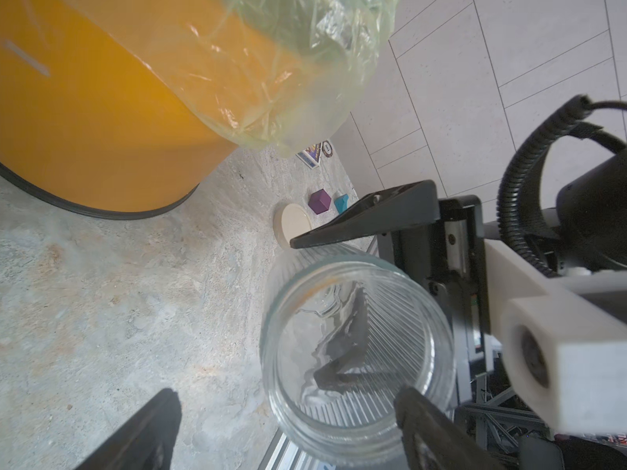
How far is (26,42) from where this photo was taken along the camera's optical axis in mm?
111

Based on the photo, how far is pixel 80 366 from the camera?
0.205 m

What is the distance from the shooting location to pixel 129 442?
63mm

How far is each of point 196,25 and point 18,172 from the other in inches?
8.31

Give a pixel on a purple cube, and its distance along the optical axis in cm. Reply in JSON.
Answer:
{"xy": [319, 200], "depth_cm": 49.9}

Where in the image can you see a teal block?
(341, 203)

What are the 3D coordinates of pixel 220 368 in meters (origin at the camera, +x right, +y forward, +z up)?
(-0.113, 0.300, -0.150)

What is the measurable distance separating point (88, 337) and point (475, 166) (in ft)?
2.283

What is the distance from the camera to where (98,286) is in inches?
8.94

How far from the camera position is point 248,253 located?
14.54 inches

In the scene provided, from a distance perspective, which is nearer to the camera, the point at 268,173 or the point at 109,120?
the point at 109,120

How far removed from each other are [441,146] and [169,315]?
0.601 meters

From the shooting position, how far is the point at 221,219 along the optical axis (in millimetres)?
346

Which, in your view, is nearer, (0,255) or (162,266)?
(0,255)

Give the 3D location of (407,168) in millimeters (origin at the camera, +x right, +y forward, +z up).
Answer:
(219, 651, 145)

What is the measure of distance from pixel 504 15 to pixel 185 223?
23.01 inches

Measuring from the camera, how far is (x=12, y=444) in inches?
6.55

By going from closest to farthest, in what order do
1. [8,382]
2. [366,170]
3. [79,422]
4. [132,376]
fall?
[8,382], [79,422], [132,376], [366,170]

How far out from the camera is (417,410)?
8.4cm
